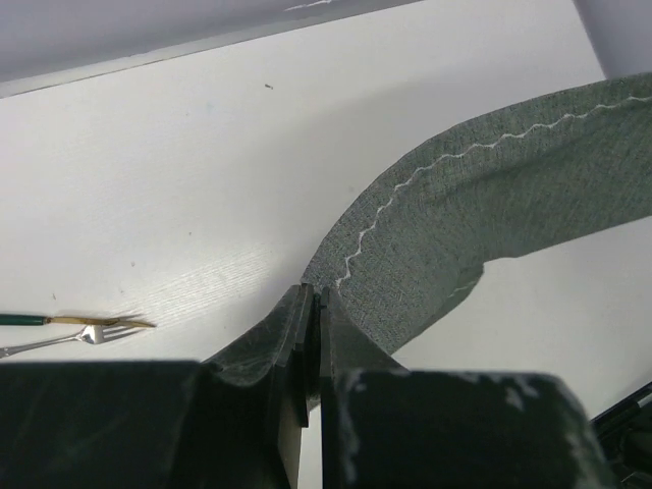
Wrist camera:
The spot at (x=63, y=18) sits 17 inches from the camera.
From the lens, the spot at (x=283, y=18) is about 22 inches away.
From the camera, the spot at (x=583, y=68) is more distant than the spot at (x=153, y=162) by 7 inches.
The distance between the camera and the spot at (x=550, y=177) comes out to 12 inches.
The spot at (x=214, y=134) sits 20 inches from the camera.
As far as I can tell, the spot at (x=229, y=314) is 20 inches from the camera.
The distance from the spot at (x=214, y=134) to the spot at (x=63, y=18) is 8 inches.
